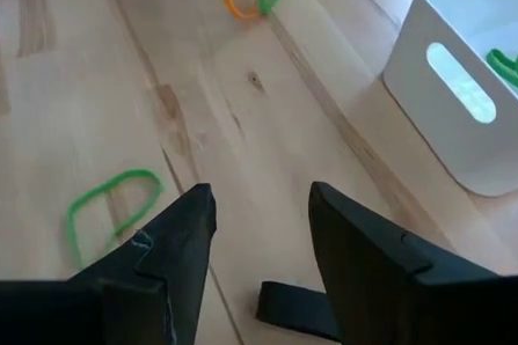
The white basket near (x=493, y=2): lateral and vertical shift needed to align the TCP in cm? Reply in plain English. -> Needs 19.4 centimeters right and 5.2 centimeters up to point at the white basket.
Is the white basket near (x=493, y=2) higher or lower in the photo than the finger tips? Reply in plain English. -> The white basket near (x=493, y=2) is higher in the photo.
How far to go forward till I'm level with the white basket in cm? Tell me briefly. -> About 21.7 centimeters along the axis.
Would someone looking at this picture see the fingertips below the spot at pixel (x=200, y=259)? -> No.
